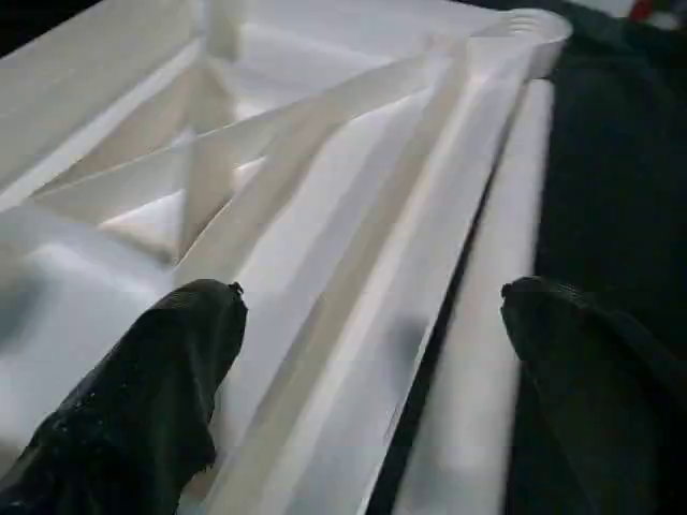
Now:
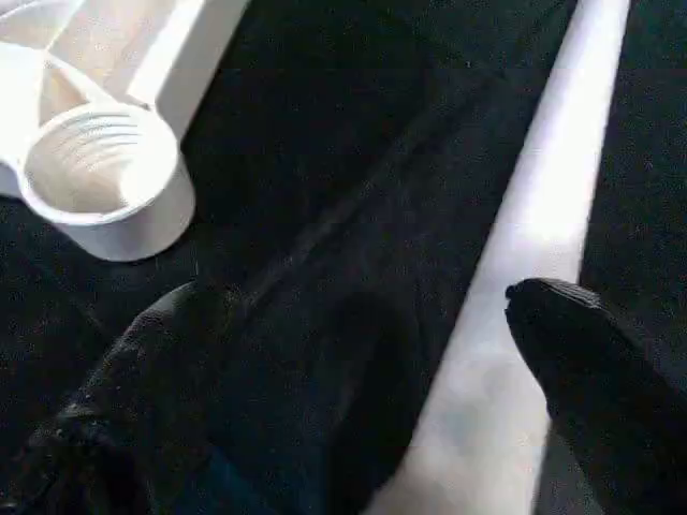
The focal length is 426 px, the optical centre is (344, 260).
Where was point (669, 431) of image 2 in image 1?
on the gripper
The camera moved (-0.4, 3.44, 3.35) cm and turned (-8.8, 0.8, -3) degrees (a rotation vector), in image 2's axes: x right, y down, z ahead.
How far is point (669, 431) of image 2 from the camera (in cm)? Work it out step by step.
In image 1: it moves with the camera, so can't triangulate
Depth by eye ≈ 6.0 cm
